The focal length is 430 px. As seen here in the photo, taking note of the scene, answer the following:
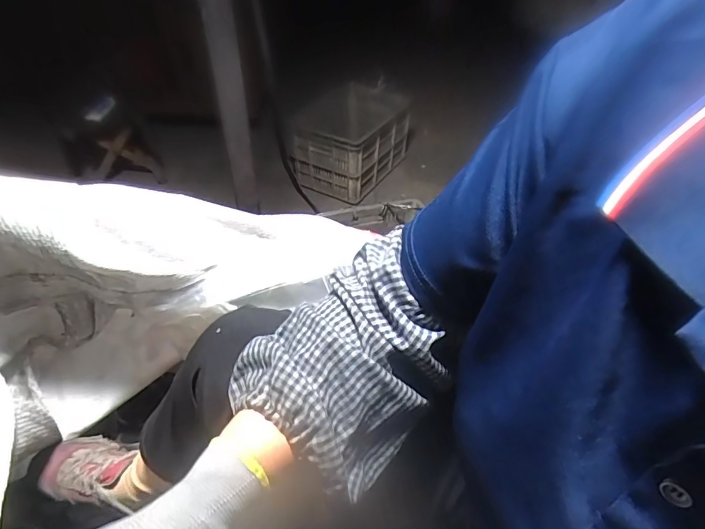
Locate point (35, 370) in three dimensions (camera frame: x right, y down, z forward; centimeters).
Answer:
(-46.8, 15.6, 63.7)

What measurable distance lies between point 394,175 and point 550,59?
4.598 feet

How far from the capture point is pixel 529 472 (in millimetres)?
218

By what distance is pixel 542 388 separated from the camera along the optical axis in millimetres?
216

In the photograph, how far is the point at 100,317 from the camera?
0.61 meters

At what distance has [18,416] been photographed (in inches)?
20.35

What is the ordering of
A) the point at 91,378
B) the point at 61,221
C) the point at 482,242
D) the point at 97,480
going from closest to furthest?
the point at 482,242 < the point at 61,221 < the point at 97,480 < the point at 91,378

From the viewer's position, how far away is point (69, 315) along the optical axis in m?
0.59

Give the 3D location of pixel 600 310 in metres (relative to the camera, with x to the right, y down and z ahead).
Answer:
(0.109, 0.020, 0.189)

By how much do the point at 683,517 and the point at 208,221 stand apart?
0.53 m

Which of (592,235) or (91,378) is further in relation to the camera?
(91,378)

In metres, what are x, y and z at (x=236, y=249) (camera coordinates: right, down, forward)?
(-0.157, -0.021, 0.581)

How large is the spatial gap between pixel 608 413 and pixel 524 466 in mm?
51

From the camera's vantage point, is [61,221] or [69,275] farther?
[69,275]

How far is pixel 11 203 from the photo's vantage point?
467 millimetres

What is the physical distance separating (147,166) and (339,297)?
1.56 meters

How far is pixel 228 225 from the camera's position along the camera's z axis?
1.880 ft

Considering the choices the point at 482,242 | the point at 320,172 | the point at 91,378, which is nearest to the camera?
the point at 482,242

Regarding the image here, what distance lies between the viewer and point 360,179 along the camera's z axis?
144.2 cm

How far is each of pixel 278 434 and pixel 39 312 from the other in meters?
0.57

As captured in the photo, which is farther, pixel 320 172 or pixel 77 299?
pixel 320 172

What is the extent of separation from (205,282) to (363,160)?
955 millimetres

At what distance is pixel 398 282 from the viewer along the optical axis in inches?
12.11
